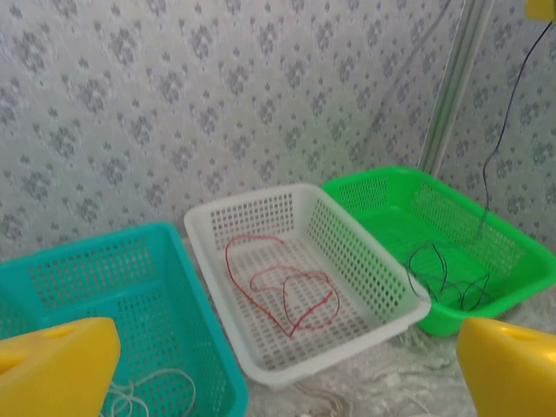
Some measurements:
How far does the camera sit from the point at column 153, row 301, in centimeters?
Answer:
55.6cm.
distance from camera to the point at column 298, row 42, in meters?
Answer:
0.610m.
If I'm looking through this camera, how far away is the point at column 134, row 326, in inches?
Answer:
20.3in.
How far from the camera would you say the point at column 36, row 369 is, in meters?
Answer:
0.066m.
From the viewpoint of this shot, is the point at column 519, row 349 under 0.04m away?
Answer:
Nope.
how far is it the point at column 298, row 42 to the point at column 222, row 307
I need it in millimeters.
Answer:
472mm.
